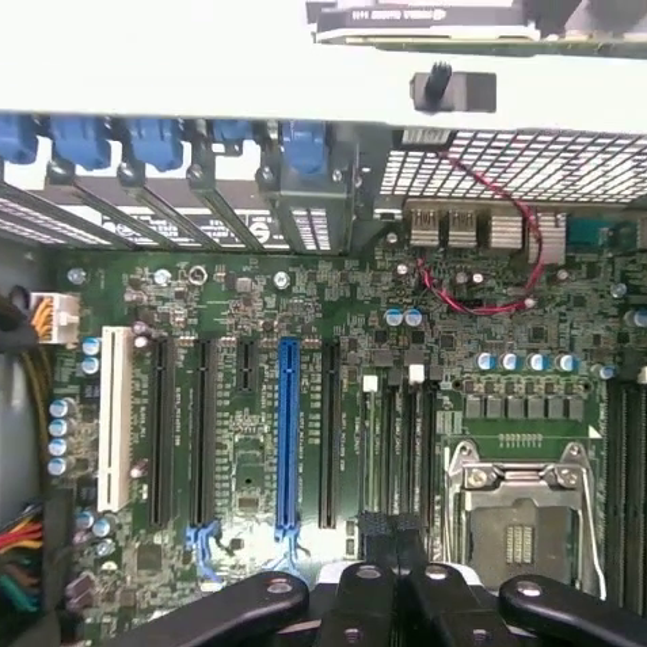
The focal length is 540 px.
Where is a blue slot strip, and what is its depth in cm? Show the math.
Pixel: (288, 349)
Opposite edges: (286, 536), (289, 338)
Size in the image = sqrt((289 - 286)**2 + (536 - 338)**2) = 198 px
Physical size ~ 9.5 cm
Distance = focal length * physical size / size in the image = 540 * 9.5 / 198 = 25.9 cm
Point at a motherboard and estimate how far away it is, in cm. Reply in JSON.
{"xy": [251, 403], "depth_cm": 26.5}
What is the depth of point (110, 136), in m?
0.151
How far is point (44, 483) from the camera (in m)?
0.258
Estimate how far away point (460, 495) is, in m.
0.265
